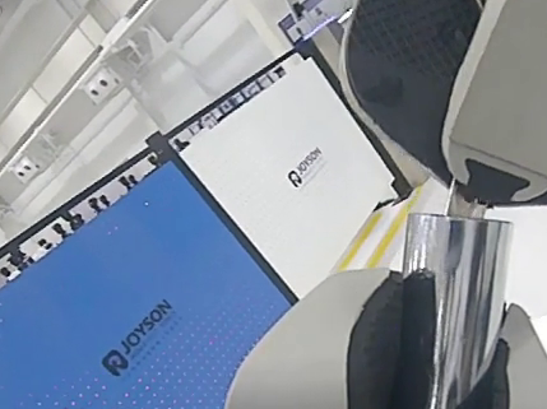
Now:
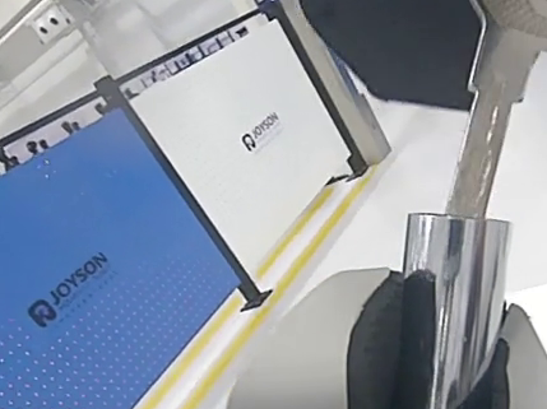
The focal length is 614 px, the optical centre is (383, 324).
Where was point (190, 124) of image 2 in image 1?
[238, 167]
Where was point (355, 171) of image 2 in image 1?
[400, 195]
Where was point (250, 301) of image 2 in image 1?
hidden
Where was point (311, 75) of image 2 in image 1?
[350, 107]
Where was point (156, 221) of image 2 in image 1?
[213, 263]
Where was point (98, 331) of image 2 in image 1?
[168, 375]
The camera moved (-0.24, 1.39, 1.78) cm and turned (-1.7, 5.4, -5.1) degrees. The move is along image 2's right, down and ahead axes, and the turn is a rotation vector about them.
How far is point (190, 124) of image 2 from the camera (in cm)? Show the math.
In image 1: (238, 167)
Lens distortion: small
Without the rotation = (238, 167) rotated by (1.7, -5.4, 5.1) degrees = (190, 128)
Disparity in y = 128 - 124 = 4 px, too small to triangulate
Depth ≈ 292.4 cm
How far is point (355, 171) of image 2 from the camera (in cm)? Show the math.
In image 1: (400, 195)
Lens distortion: small
Without the rotation = (400, 195) rotated by (1.7, -5.4, 5.1) degrees = (354, 175)
Disparity in y = 175 - 171 = 4 px, too small to triangulate
Depth ≈ 415.1 cm
